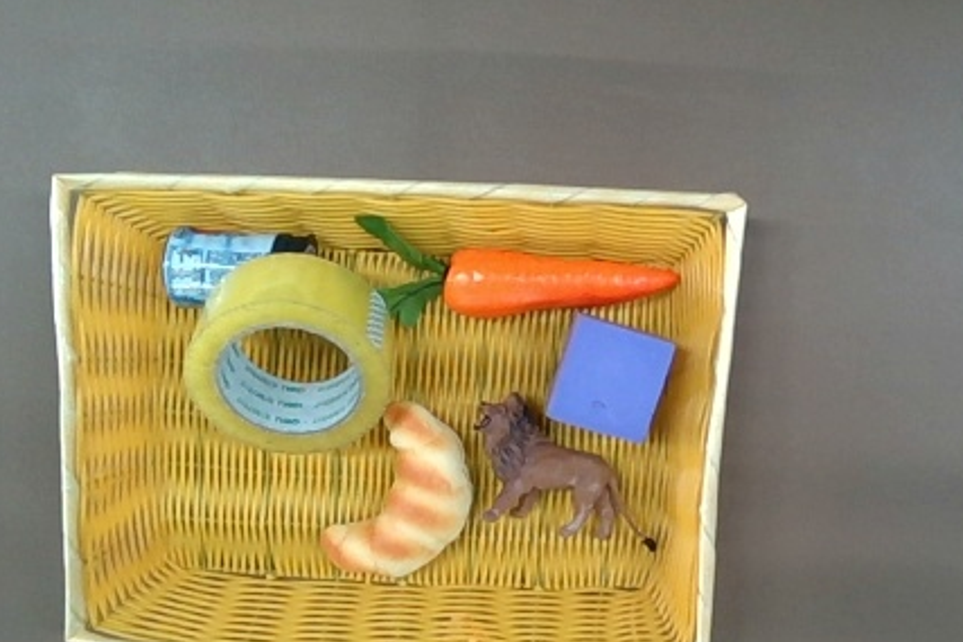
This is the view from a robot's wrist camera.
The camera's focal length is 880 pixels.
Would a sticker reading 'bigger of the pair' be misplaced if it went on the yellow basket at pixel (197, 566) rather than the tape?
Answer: no
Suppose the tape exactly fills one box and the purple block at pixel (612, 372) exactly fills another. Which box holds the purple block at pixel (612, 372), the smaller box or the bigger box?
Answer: the smaller box
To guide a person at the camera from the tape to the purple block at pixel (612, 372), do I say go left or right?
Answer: right
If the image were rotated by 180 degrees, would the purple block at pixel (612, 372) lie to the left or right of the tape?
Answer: left
